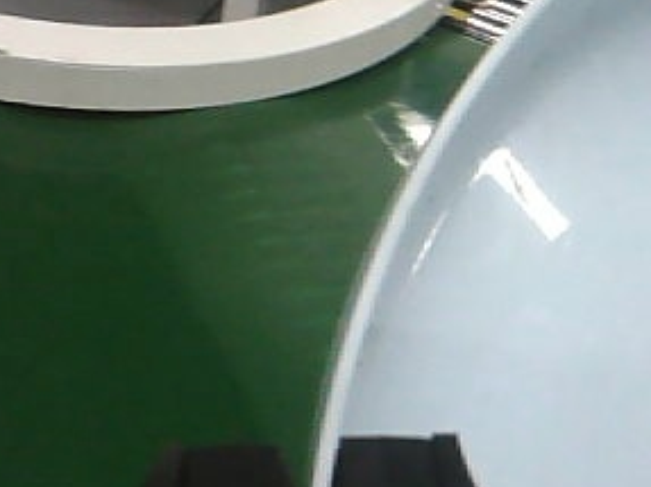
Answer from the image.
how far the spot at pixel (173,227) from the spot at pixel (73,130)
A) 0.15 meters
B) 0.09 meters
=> B
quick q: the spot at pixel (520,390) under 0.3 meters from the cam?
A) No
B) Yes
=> B
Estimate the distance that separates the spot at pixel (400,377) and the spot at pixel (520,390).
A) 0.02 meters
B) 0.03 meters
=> A
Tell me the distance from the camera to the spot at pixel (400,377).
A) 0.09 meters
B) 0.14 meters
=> B
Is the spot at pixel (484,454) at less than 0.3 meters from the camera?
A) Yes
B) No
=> A
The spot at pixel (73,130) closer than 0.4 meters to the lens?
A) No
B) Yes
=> A
